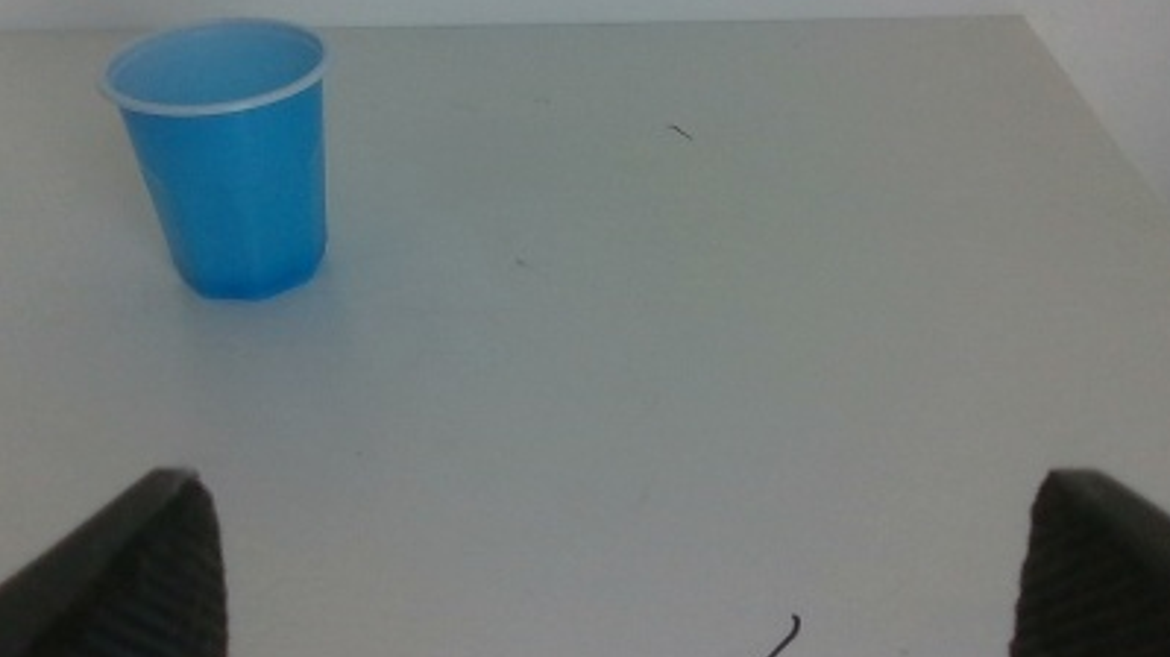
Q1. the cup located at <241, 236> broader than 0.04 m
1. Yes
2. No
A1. 1

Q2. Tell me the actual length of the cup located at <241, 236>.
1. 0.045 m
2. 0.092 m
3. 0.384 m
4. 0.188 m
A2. 2

